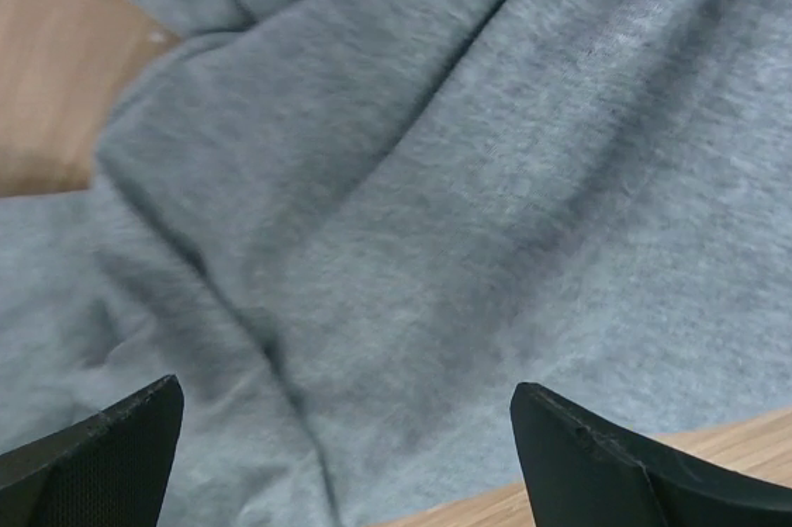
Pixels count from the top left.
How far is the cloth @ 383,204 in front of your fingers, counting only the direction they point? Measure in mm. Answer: approximately 47 mm
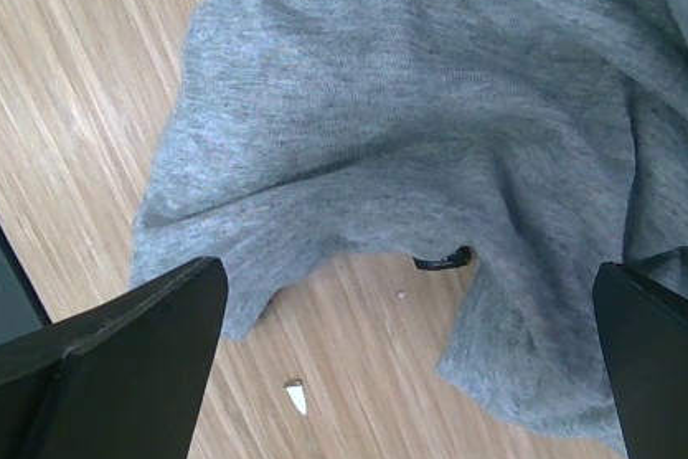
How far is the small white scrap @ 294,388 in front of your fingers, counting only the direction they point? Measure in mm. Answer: approximately 15 mm
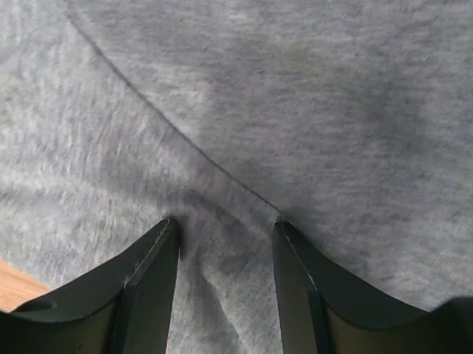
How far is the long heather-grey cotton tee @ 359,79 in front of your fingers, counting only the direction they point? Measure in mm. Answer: approximately 15 mm
